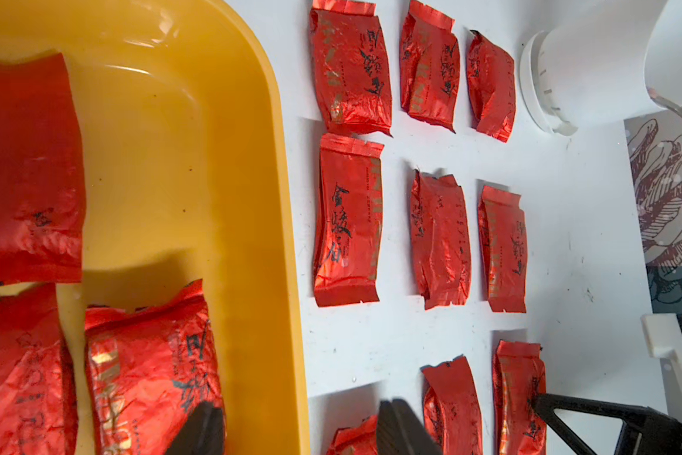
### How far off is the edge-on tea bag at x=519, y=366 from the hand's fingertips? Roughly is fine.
13 inches.

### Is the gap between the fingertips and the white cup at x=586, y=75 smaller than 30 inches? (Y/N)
Y.

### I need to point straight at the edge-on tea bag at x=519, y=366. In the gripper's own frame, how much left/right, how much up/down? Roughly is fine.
Right 8 inches, down 8 inches.

